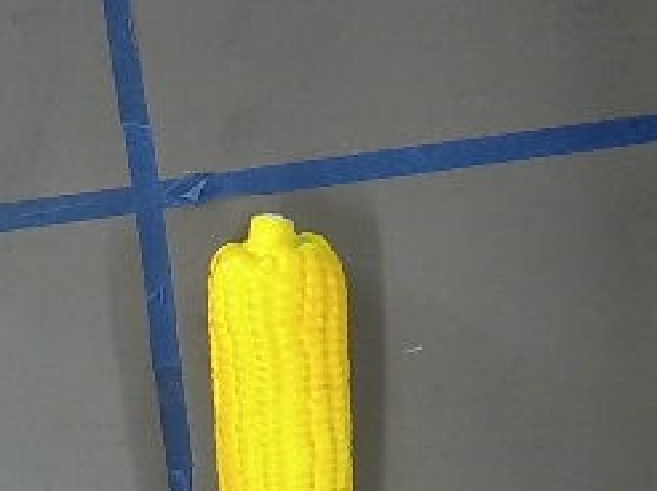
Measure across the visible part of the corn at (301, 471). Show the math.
Physical span ~ 4.5 cm
Opposite edges: (221, 475), (351, 469)
Apparent span = sqrt((351 - 221)**2 + (475 - 469)**2) = 130 px
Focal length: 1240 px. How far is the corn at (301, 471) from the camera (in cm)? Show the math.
Distance from the camera = focal length * physical span / apparent span = 1240 * 4.5 / 130 = 42.9 cm
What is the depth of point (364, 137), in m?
0.446
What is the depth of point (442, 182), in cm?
44.9
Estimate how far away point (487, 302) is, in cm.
45.8
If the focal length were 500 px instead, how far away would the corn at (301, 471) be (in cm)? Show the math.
Distance from the camera = focal length * physical span / apparent span = 500 * 4.5 / 130 = 17.3 cm
